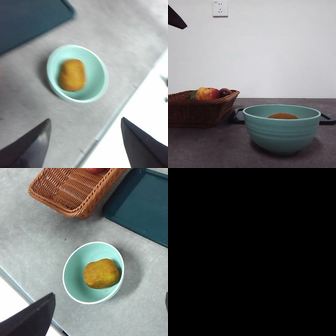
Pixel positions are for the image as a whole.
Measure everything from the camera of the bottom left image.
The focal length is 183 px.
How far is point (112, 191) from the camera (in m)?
0.473
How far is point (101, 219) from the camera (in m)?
0.447
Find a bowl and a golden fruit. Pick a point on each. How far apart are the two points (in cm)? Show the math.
Bowl: pixel (71, 286), depth ~ 36.7 cm
Golden fruit: pixel (102, 274), depth ~ 34.1 cm
Gap in the image plane ~ 6.8 cm
Depth gap = 36.7 - 34.1 = 2.6 cm
Total distance = sqrt(gap in the image plane**2 + depth gap**2) = sqrt(6.8**2 + 2.6**2) = 7.3 cm
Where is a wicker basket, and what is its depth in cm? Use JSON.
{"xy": [74, 189], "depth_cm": 49.9}
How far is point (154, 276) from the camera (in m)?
0.357
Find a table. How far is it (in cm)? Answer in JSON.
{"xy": [30, 233], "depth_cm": 49.3}
